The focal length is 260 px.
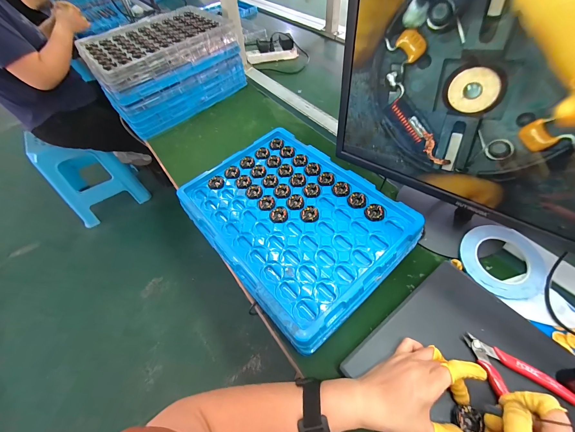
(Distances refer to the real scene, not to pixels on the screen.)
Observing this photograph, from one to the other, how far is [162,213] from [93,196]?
1.289ft

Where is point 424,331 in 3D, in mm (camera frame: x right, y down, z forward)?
(199, 167, 370)

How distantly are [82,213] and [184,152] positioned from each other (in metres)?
1.17

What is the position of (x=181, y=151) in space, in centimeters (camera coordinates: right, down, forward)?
(-27.6, -16.7, 66.8)

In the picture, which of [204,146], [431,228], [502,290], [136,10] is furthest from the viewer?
[136,10]

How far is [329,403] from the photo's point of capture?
11.81 inches

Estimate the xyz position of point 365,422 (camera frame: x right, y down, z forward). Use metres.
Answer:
(0.088, 0.233, 0.289)

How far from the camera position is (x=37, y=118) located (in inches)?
41.49

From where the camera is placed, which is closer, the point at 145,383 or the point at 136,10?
the point at 145,383

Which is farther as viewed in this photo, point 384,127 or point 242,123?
point 242,123

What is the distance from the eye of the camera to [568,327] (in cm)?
35.6

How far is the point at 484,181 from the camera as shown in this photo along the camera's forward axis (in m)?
0.38

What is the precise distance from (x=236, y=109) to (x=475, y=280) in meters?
0.72

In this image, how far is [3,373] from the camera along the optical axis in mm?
1102

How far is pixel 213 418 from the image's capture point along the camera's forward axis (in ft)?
0.97

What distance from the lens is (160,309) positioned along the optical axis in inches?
46.74

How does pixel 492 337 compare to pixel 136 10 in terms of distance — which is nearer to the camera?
pixel 492 337

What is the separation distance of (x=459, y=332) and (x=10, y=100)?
5.190ft

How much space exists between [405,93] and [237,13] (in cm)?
73.4

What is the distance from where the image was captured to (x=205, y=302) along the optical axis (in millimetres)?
1163

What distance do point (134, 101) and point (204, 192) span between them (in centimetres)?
36.5

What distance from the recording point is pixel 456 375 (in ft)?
0.94

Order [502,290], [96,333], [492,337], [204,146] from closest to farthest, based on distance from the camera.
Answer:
[492,337]
[502,290]
[204,146]
[96,333]
